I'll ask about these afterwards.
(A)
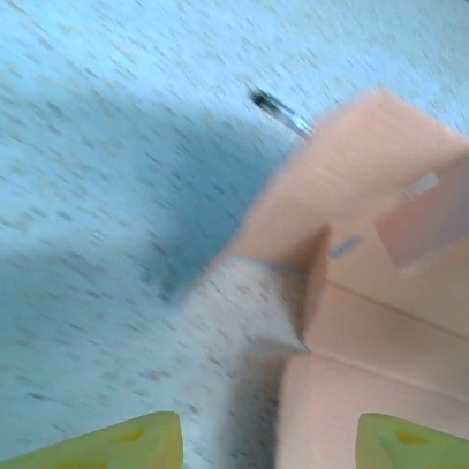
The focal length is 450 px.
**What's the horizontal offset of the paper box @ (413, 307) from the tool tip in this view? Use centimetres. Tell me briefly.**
7.7 cm right to line up with the paper box @ (413, 307).

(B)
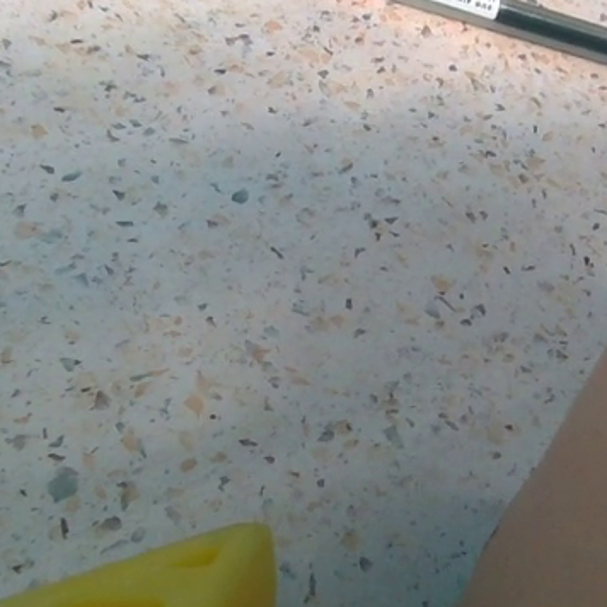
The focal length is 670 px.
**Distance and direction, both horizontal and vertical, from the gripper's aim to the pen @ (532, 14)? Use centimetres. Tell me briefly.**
Just 3.2 cm right and 6.5 cm up.

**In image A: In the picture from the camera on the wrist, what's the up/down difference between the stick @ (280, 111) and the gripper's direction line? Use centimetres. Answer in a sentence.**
Go 3.7 cm up.

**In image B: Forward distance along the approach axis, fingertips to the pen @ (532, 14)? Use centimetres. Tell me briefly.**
12.4 cm more.

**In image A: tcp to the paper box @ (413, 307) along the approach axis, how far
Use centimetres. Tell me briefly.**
Estimated 14.0 cm.

